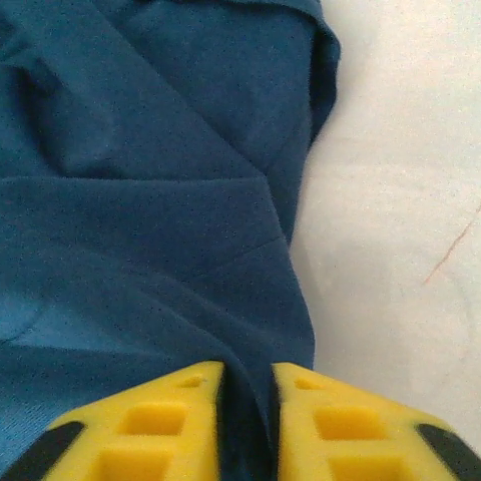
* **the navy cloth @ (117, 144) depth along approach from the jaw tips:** 8.3cm
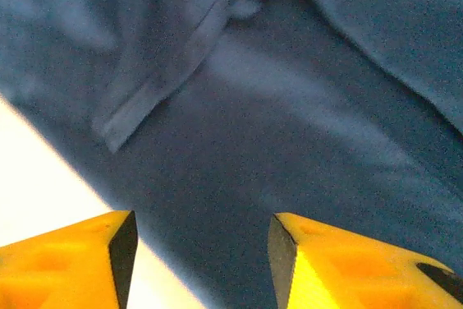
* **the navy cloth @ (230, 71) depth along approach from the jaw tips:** 7.6cm
